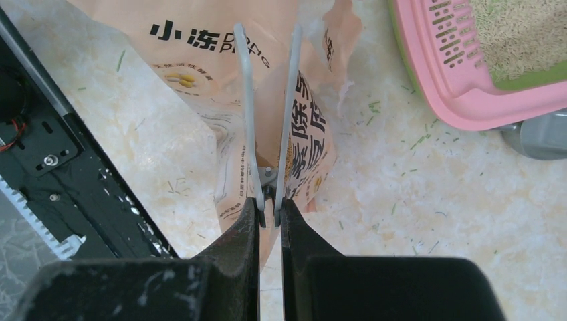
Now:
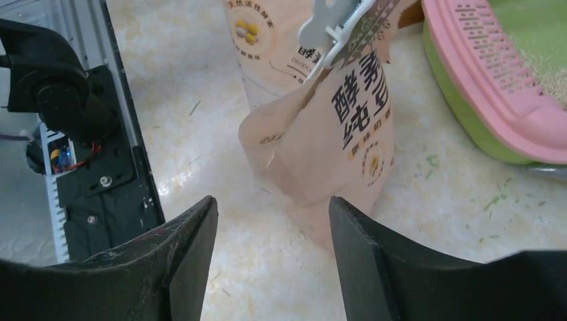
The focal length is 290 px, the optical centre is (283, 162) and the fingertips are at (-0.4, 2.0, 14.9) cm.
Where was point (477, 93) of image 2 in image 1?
[422, 63]
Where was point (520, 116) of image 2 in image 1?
[453, 95]
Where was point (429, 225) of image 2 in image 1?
[364, 166]
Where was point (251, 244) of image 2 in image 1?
[214, 198]
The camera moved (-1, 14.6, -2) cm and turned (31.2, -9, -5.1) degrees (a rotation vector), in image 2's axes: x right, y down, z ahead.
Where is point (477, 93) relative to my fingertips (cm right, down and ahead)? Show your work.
Same point in image 1: (422, 63)
Lens distortion: small
Without the rotation = (422, 63) rotated by (-31.2, 9, 5.1) degrees = (481, 240)
Parallax in y = 240 - 93 = 147 px
Pixels from centre = 240 - 162 = 78 px
Depth = (focal length × move down - pixels from centre × move ahead) / parallax = (290 × 14.6 - 78 × (-2)) / 147 = (4234 - (-156)) / 147 = 4390 / 147 = 29.9 cm
Right of the camera ≈ 20.2 cm
Down from the camera ≈ -7.2 cm
From the fingertips = (right, down, depth) - fingertips = (20.2, -7.2, 29.9) - (-0.4, 2.0, 14.9) = (20.6, -9.2, 15.0) cm
Is that point where the fingertips would close? no
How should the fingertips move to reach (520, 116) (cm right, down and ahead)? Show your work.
Same point in image 1: (453, 95)
Lens distortion: small
Without the rotation = (453, 95) rotated by (-31.2, 9, 5.1) degrees = (529, 280)
Parallax in y = 280 - 116 = 164 px
Pixels from centre = 280 - 162 = 118 px
Depth = (focal length × move down - pixels from centre × move ahead) / parallax = (290 × 14.6 - 118 × (-2)) / 164 = (4234 - (-236)) / 164 = 4470 / 164 = 27.3 cm
Right of the camera ≈ 22.6 cm
Down from the camera ≈ -4.4 cm
From the fingertips = (right, down, depth) - fingertips = (22.6, -4.4, 27.3) - (-0.4, 2.0, 14.9) = (23.0, -6.4, 12.4) cm
Is that point where the fingertips would close? no
